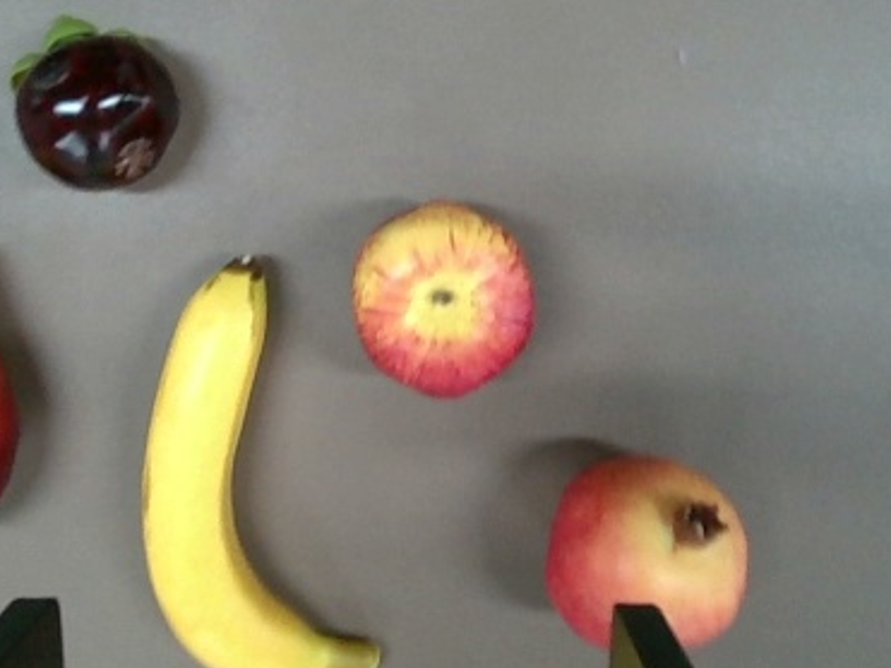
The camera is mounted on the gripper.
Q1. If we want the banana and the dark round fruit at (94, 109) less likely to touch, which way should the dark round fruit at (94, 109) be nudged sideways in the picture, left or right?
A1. Left.

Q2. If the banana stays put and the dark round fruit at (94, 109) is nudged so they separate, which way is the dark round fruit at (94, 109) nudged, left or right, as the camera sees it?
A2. Left.

